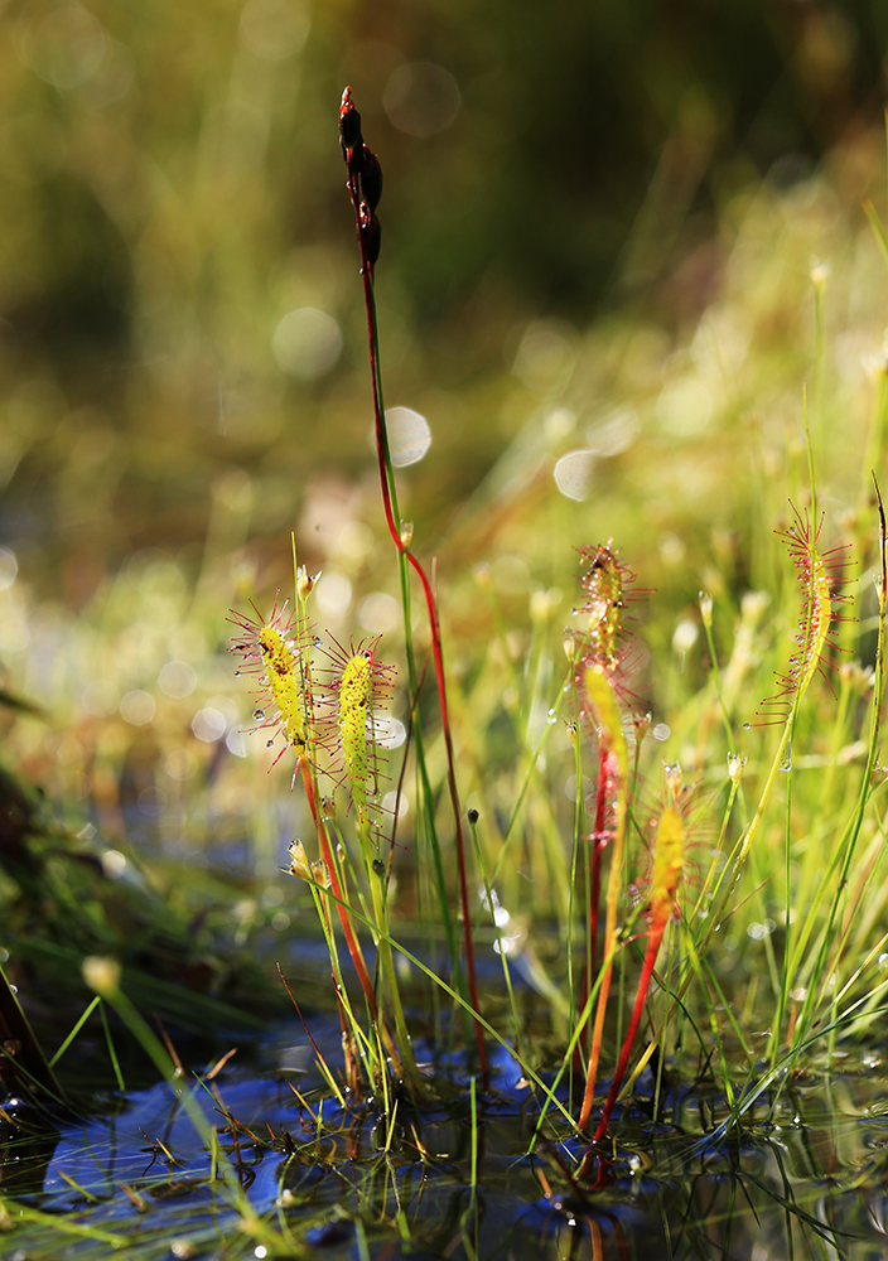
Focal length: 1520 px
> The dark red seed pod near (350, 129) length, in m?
0.012
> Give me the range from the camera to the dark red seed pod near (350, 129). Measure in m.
0.216
